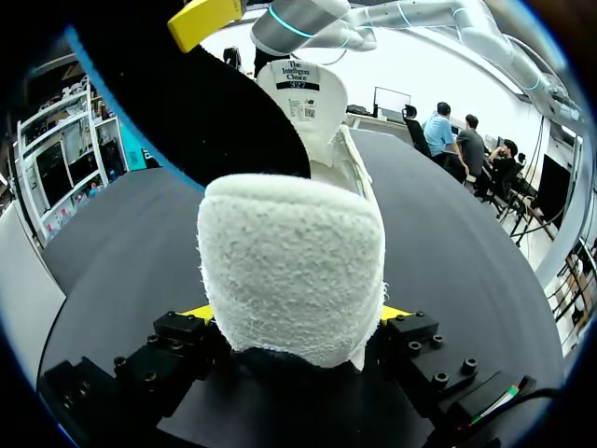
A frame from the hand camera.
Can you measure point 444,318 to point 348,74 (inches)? I'd say 128.9 in.
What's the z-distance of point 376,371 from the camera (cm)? I'd say 9.3 cm.
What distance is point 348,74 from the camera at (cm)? Around 223.1 cm.
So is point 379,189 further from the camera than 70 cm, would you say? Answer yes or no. No
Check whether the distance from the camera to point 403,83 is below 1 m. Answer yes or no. No
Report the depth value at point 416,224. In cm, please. Depth: 22.8 cm.
